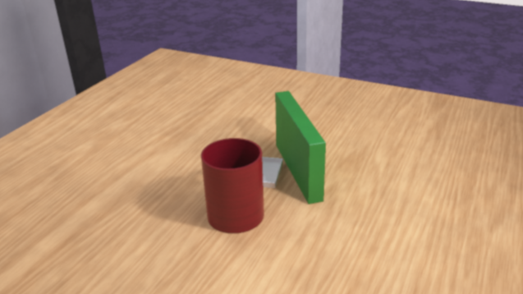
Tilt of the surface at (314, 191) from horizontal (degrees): 90°
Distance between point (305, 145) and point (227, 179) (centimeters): 14.2 cm
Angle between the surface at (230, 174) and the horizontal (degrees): 89°
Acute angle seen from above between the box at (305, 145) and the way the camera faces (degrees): 13°
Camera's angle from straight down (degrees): 59°
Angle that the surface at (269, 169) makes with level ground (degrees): 0°
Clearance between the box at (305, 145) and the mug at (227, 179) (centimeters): 7.2 cm
